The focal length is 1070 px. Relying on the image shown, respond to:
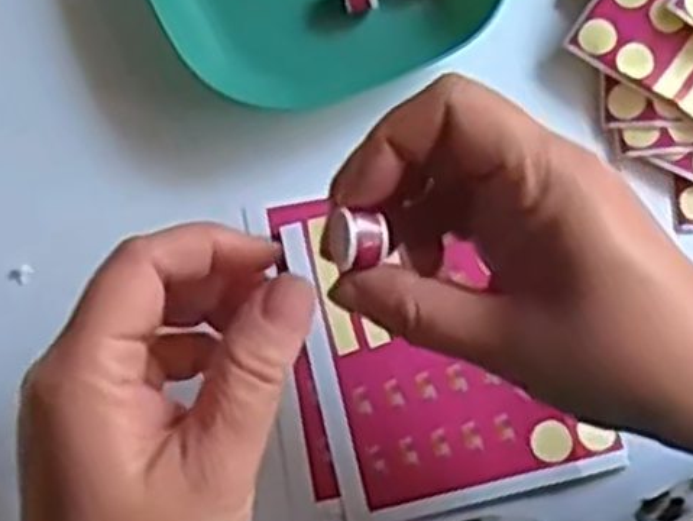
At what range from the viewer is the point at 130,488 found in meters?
0.263

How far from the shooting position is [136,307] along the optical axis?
28.1cm

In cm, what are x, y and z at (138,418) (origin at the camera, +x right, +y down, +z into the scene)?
(-5.2, 3.9, 27.2)

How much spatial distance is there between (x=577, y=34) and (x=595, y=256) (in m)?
0.161

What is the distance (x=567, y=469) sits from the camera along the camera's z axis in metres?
0.386

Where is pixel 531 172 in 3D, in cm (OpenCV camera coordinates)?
(4.8, -2.3, 27.8)

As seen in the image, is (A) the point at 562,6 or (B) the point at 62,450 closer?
(B) the point at 62,450

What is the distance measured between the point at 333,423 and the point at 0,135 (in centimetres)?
19.6

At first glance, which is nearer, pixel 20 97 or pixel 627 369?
pixel 627 369

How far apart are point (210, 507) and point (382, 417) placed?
0.426 ft

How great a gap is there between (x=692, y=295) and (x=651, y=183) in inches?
5.31

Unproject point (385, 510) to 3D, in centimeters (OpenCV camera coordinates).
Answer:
(1.3, 8.6, 38.4)

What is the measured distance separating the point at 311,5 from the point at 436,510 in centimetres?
19.6

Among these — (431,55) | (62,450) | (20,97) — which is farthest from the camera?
(20,97)

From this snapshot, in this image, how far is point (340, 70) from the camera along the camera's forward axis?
41.4cm

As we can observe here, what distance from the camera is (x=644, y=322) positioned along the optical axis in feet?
0.919

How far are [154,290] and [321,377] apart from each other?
4.77 inches

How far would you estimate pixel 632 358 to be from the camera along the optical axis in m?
0.281

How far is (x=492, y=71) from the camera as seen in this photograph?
41.7 centimetres

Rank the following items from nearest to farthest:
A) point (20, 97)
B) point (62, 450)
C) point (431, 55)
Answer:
point (62, 450) → point (431, 55) → point (20, 97)

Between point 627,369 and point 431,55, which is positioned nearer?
point 627,369

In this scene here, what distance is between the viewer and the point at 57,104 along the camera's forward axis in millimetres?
466

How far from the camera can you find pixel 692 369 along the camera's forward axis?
282 millimetres
